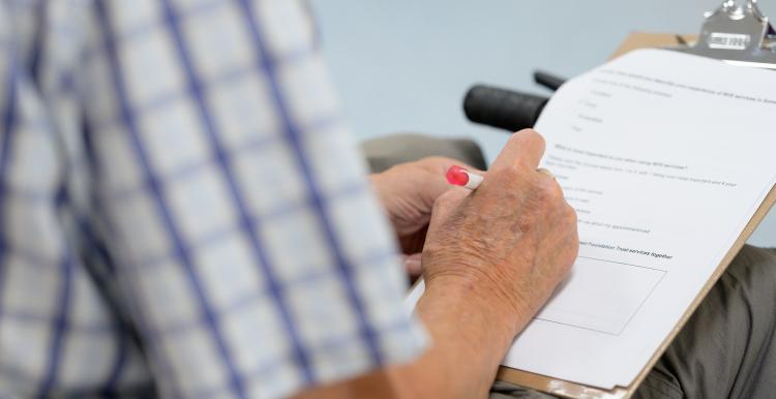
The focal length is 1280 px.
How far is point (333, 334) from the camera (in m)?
0.72
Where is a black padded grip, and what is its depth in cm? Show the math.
Pixel: (503, 108)
Opposite edges: (464, 103), (541, 111)
Size in the image = √((541 - 464)² + (111 - 103)²) = 77 px
True size ≈ 7.5 cm
Depth = focal length × true size / size in the image = 1280 × 7.5 / 77 = 124.7 cm
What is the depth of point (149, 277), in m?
0.71
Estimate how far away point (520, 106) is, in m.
1.21
